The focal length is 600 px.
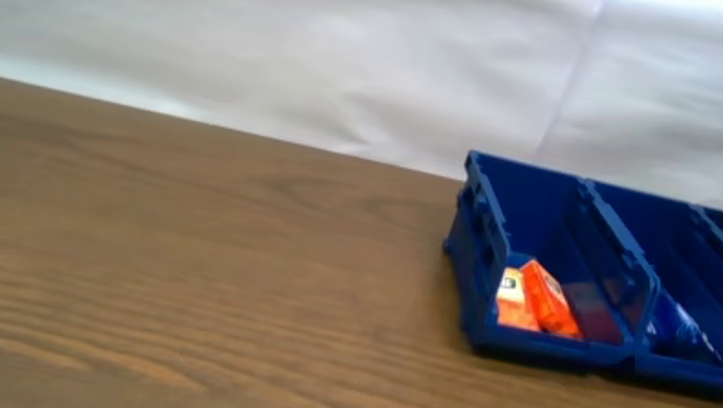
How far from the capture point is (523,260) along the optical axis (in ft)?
1.657

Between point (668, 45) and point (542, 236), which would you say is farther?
point (668, 45)

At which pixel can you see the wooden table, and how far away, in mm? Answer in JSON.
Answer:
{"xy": [136, 287], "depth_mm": 369}

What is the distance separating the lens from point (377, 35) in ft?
1.849

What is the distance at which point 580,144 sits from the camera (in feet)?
1.994

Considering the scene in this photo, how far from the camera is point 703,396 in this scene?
410 millimetres

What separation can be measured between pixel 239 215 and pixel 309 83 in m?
0.175

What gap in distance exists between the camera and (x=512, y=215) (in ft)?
1.617

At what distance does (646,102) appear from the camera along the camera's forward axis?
58.8 cm

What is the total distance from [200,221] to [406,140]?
0.242 meters

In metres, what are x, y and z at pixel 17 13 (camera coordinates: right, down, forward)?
(-0.326, -0.179, 0.566)

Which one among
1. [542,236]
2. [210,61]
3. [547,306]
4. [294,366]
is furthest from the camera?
[210,61]

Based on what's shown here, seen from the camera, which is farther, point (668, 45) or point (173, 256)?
point (668, 45)

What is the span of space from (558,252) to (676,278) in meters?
0.103

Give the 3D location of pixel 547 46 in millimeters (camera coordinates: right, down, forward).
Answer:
(171, -143, 563)

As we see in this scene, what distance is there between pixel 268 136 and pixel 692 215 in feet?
1.282

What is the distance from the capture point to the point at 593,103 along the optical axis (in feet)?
1.930

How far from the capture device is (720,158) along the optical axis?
0.616 metres

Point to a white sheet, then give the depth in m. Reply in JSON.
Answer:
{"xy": [318, 11], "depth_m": 0.557}
